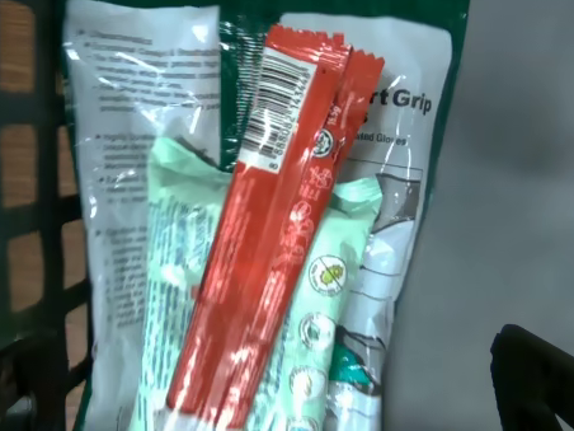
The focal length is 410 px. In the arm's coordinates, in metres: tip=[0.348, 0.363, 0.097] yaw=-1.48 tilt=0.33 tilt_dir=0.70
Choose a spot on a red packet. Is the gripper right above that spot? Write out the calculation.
Red packet: pixel (269, 215)
Spot straight below the gripper: (299, 294)
Offset right in the picture ~ -0.009 m
Offset up in the picture ~ 0.025 m
Picture right, in the arm's axes = (cos(yaw), sin(yaw)) = (cos(-1.48), sin(-1.48)) = (0.091, -0.996)
Picture up, in the arm's axes = (-sin(yaw), cos(yaw)) = (0.996, 0.091)
Move = offset right * picture right + offset up * picture up = -0.009 * (0.091, -0.996) + 0.025 * (0.996, 0.091) = (0.024, 0.011) m
Goal = tip + move = (0.348, 0.363) + (0.024, 0.011) = (0.372, 0.374) m
Length of the move = sqrt(0.024**2 + 0.011**2) = 0.026 m
Lined up (within 0.02 m)? 0.026 >= 0.02, so no
